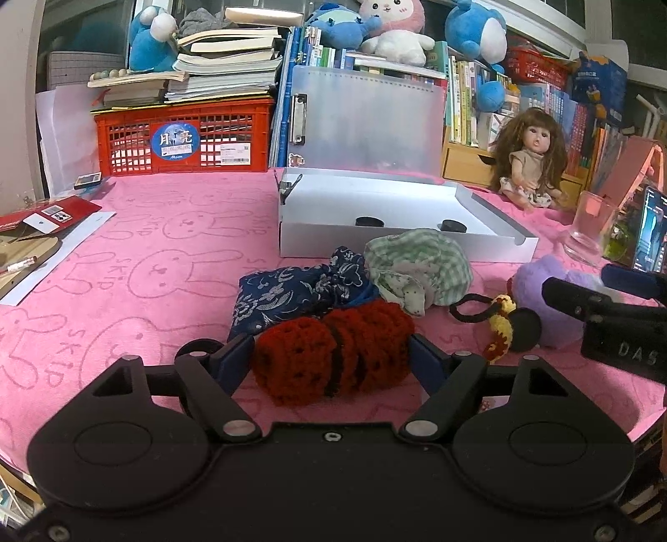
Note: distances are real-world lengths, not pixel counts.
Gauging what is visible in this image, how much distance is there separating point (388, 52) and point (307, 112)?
0.245 m

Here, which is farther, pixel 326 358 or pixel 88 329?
pixel 88 329

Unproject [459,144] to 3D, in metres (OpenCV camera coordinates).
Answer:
(0.299, -0.279, 0.653)

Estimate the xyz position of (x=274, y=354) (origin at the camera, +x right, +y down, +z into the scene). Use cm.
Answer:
(-2.6, 4.1, 13.5)

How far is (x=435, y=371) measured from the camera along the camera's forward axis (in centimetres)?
11.0

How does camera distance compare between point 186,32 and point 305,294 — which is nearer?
point 305,294

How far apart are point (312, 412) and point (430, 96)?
631 millimetres

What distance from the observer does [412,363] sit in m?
0.136

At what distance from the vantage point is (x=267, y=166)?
59.8 centimetres

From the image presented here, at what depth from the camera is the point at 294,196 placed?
0.433m

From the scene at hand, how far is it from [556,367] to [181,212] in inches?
17.13

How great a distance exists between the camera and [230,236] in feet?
1.041

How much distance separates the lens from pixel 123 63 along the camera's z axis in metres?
0.516

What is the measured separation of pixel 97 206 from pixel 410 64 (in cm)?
65.7

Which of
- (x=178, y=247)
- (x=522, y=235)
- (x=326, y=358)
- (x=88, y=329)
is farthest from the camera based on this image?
(x=522, y=235)

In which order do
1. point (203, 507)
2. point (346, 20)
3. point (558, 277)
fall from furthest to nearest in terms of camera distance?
1. point (346, 20)
2. point (558, 277)
3. point (203, 507)

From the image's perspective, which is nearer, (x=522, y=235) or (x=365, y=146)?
(x=522, y=235)

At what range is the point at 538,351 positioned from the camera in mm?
198

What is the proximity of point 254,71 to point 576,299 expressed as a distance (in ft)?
1.895

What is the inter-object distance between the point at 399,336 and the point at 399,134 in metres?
0.548

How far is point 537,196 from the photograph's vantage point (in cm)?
60.1

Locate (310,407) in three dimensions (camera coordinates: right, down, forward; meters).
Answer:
(-0.012, 0.078, 0.155)

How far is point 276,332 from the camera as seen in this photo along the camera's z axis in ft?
0.466
